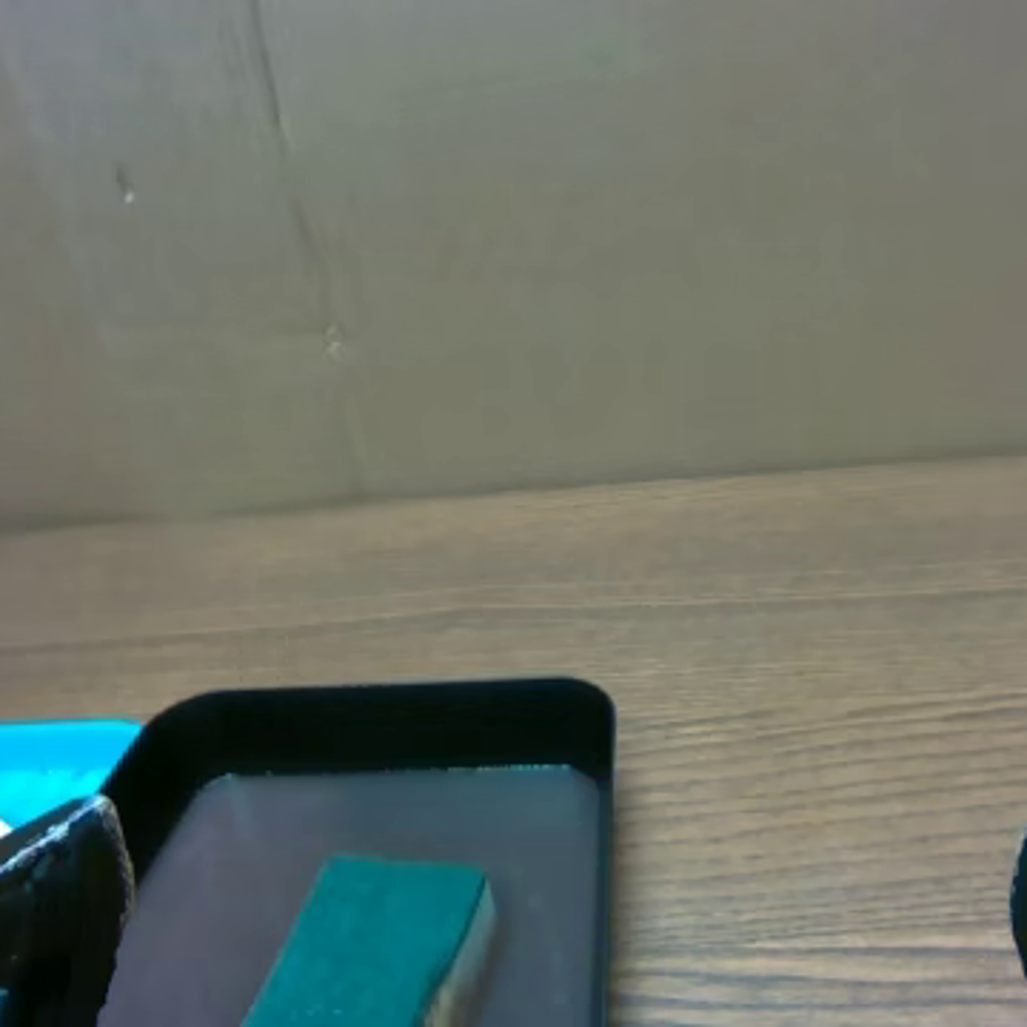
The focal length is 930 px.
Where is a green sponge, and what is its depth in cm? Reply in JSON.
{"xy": [380, 959], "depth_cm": 26.7}
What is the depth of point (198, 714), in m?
0.372
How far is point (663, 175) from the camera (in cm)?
54.8
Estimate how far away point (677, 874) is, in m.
0.321
